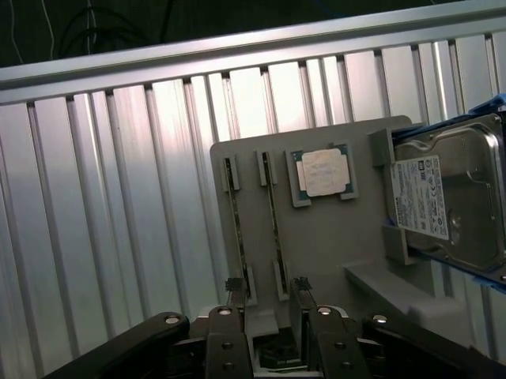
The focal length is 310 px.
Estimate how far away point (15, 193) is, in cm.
31.4
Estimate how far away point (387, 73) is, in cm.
32.1
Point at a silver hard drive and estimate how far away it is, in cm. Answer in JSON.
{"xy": [468, 148], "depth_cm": 19.0}
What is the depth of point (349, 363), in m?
0.077
